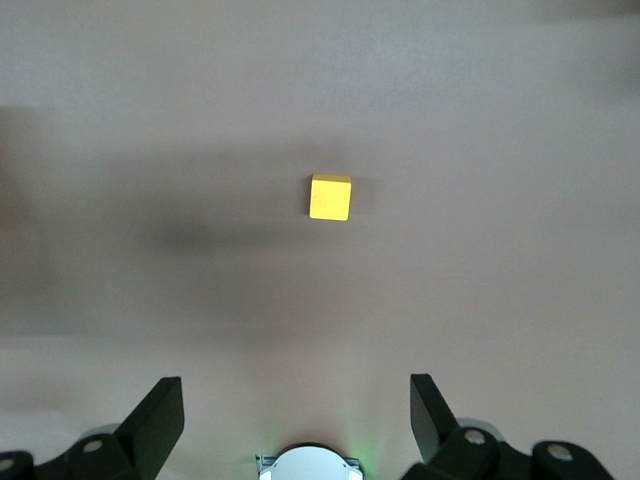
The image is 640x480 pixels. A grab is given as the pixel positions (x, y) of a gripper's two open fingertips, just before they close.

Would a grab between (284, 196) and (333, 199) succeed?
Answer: No

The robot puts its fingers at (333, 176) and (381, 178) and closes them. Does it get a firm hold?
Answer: No

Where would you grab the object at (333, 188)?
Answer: [[304, 192], [356, 195]]

